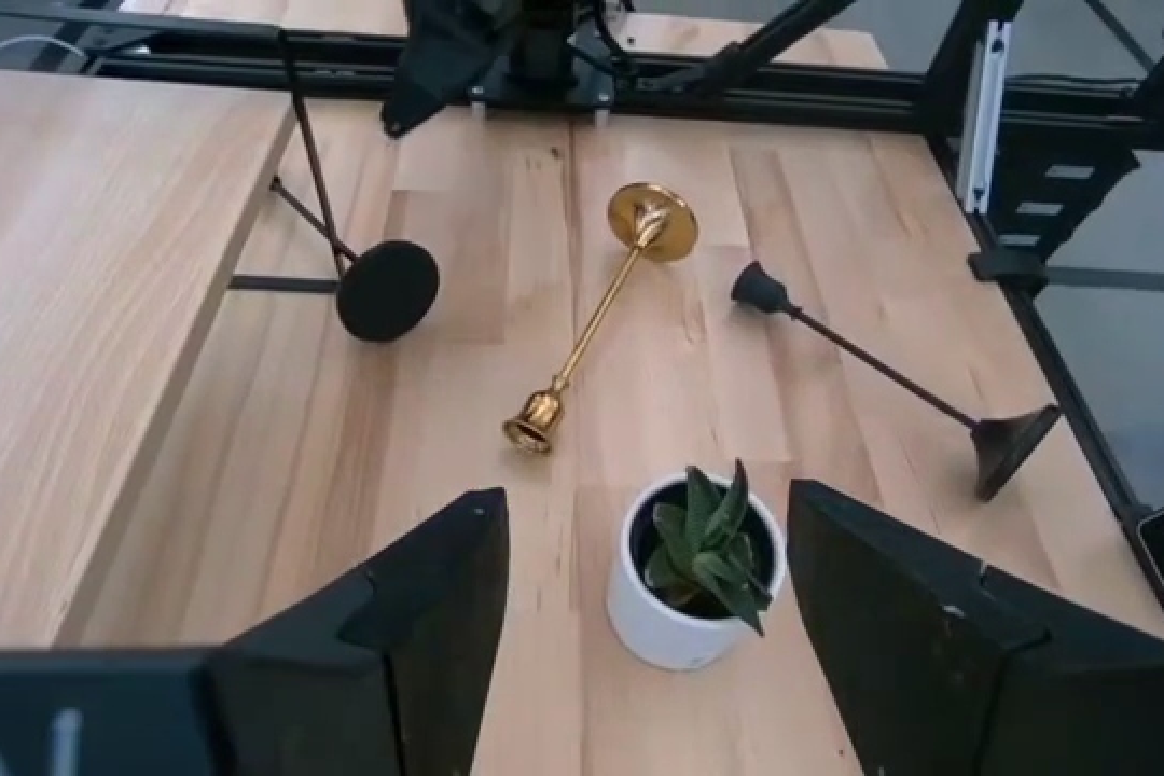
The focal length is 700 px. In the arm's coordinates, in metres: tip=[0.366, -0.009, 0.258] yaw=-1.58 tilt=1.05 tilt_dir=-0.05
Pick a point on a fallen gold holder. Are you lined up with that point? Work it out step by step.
Fallen gold holder: at (589, 324)
Spot straight below the gripper: below the picture
Error right in the picture ≈ 0.004 m
Error up in the picture ≈ 0.272 m
Picture right, in the arm's axes = (cos(yaw), sin(yaw)) = (cos(-1.58), sin(-1.58)) = (-0.009, -1.000)
Picture up, in the arm's axes = (-sin(yaw), cos(yaw)) = (1.000, -0.009)
Move = error right × picture right + error up × picture up = 0.004 × (-0.009, -1.000) + 0.272 × (1.000, -0.009) = (0.272, -0.006) m
Target = tip + move = (0.366, -0.009) + (0.272, -0.006) = (0.638, -0.015) m
Length of the move = √(0.272² + (-0.006)²) = 0.272 m
Lined up (within 0.02 m)? 0.272 ≥ 0.02, so no
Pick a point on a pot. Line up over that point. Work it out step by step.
Pot: at (697, 572)
Spot straight below the gripper: below the picture
Error right in the picture ≈ 0.049 m
Error up in the picture ≈ 0.079 m
Picture right, in the arm's axes = (cos(yaw), sin(yaw)) = (cos(-1.58), sin(-1.58)) = (-0.009, -1.000)
Picture up, in the arm's axes = (-sin(yaw), cos(yaw)) = (1.000, -0.009)
Move = error right × picture right + error up × picture up = 0.049 × (-0.009, -1.000) + 0.079 × (1.000, -0.009) = (0.079, -0.050) m
Target = tip + move = (0.366, -0.009) + (0.079, -0.050) = (0.445, -0.059) m
Length of the move = √(0.079² + (-0.050)²) = 0.093 m
Lined up before the move (within 0.02 m)? 0.093 ≥ 0.02, so no
